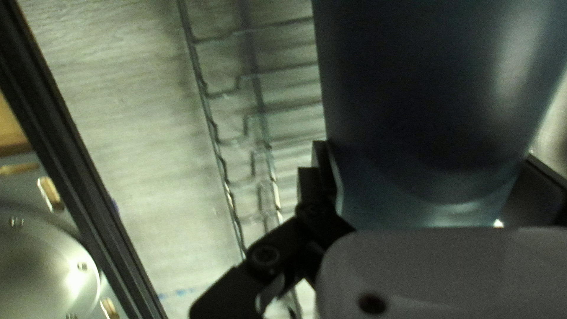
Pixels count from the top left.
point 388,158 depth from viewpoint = 11.0 centimetres
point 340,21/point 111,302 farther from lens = point 111,302
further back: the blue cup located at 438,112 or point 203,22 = point 203,22
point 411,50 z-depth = 8.6 centimetres
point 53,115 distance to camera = 18.0 centimetres
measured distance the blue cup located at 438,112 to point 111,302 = 26.8 centimetres
